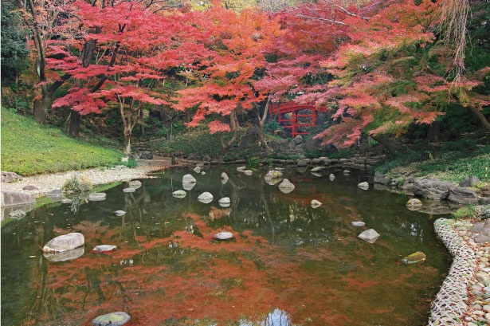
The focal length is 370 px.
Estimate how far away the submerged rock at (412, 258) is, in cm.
539.5
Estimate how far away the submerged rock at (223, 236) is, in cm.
660.5
